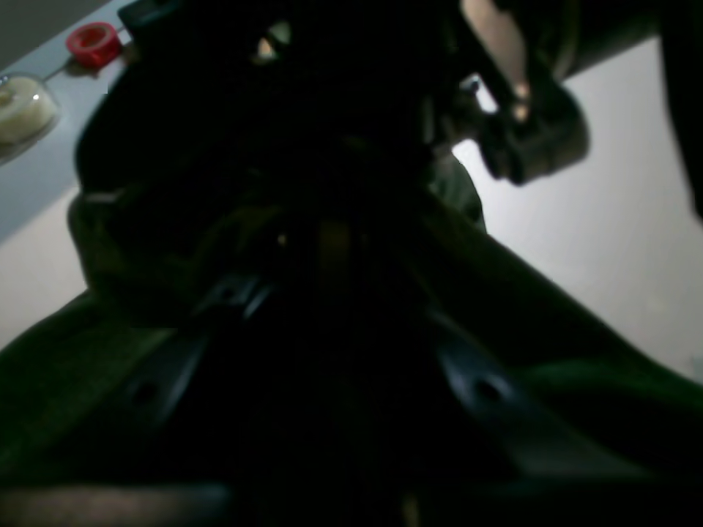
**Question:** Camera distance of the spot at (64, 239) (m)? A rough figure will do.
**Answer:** 0.25 m

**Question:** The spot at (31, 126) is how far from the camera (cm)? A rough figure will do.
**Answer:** 29 cm

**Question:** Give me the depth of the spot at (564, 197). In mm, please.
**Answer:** 216 mm

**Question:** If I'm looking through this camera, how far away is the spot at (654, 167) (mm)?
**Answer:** 218 mm

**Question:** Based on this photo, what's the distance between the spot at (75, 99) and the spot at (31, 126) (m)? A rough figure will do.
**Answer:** 0.05 m

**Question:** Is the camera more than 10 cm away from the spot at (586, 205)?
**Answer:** yes

